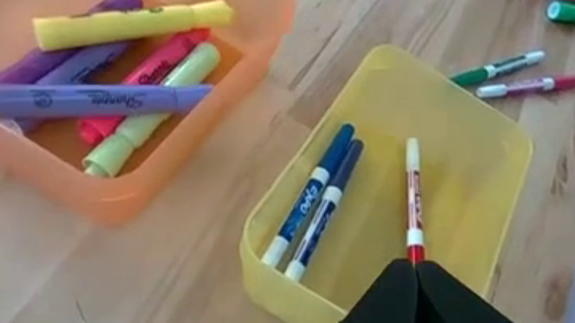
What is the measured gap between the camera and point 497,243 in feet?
0.930

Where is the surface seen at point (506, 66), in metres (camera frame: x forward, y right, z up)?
(0.461, 0.203, 0.089)

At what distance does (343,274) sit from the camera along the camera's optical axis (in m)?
0.323

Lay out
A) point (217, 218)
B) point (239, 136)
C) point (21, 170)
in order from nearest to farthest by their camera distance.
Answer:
point (21, 170) → point (217, 218) → point (239, 136)

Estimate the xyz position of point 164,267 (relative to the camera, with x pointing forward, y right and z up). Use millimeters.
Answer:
(304, -68, -60)

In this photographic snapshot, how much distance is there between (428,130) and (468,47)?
5.94 inches

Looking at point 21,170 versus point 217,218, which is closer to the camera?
point 21,170

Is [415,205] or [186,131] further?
[415,205]

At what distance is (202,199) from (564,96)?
35.9 cm

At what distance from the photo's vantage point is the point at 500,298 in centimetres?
33.7

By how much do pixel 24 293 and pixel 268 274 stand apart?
12.7cm

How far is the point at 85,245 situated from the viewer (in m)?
0.302

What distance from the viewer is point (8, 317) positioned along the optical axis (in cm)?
27.5

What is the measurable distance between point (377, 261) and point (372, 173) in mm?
68

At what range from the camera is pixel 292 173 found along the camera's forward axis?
12.20 inches

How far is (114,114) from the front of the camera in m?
0.323

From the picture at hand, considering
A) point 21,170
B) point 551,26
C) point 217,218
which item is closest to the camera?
point 21,170

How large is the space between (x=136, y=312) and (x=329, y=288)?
10.9 centimetres

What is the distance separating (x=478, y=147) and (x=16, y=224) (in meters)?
0.289

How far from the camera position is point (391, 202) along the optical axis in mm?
359

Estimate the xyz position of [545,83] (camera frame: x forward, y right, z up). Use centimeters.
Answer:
(46.2, 24.2, 7.4)

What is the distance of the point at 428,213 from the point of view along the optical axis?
1.187 feet

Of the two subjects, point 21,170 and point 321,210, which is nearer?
point 21,170
